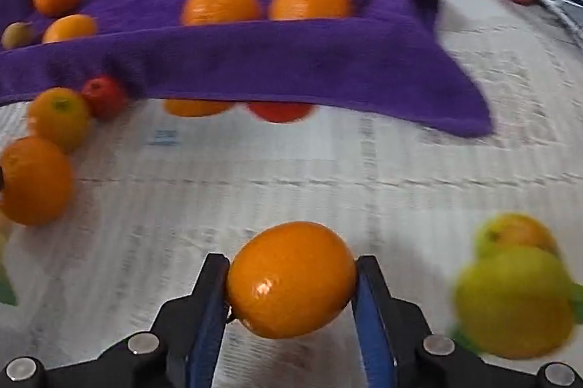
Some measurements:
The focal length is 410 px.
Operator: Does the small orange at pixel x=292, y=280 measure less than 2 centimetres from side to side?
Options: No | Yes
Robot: No
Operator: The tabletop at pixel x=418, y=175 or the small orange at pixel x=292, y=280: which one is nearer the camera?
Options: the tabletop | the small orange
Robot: the small orange
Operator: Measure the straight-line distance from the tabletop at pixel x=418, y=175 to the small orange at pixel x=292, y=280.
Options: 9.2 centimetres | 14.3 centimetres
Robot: 9.2 centimetres
